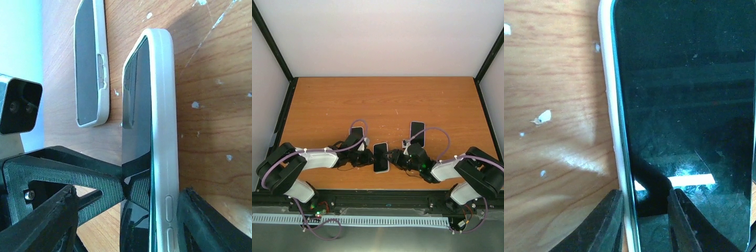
[request] Checking: how far is the white phone case @ (611, 105) from my camera right now in inches? Roughly is fine. Use a full sentence.
[reply] Along the camera's viewing axis, the white phone case @ (611, 105) is 3 inches out.
[request] Which way and how far, horizontally and vertically, to line the fingers up with the white phone case @ (611, 105) in inches? Roughly is fine. Use a full sentence.
[reply] The alignment correction needed for the white phone case @ (611, 105) in the tool frame is 1 inch to the left and 2 inches up.
